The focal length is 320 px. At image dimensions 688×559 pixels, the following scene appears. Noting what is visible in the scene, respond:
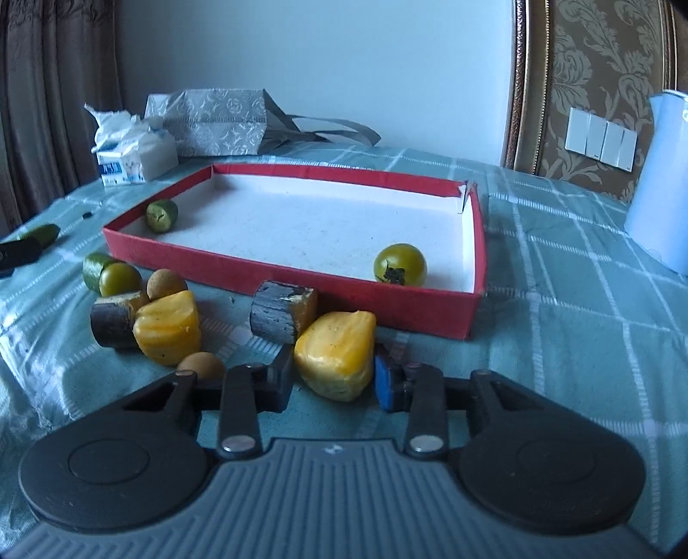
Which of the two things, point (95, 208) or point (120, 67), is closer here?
point (95, 208)

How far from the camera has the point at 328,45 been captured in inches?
24.52

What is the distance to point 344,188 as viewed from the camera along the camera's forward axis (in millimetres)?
346

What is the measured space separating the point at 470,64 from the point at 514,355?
64.8cm

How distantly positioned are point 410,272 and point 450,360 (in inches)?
2.32

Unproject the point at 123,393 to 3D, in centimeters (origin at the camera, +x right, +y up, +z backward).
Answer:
(-12.0, -6.9, -14.6)

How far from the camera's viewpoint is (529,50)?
39.9 cm

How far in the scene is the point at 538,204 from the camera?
355mm

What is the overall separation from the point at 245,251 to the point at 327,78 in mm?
614

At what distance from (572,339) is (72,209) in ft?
2.124

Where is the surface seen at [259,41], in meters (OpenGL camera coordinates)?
(-0.191, 0.608, -0.664)

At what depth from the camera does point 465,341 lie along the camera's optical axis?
0.588 feet

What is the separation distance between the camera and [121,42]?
755 mm

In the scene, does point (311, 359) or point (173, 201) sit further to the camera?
point (173, 201)

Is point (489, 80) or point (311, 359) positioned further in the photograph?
point (489, 80)

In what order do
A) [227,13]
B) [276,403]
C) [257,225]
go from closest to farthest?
1. [276,403]
2. [257,225]
3. [227,13]

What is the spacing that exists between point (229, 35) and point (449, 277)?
88.1 centimetres

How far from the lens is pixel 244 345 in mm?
181

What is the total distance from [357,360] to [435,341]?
68 mm

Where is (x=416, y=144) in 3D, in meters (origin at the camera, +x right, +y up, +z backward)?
(0.195, 0.301, -0.688)

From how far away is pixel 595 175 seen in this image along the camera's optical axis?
474 millimetres

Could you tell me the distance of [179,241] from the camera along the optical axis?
279 mm

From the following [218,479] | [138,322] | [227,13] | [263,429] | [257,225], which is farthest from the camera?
[227,13]
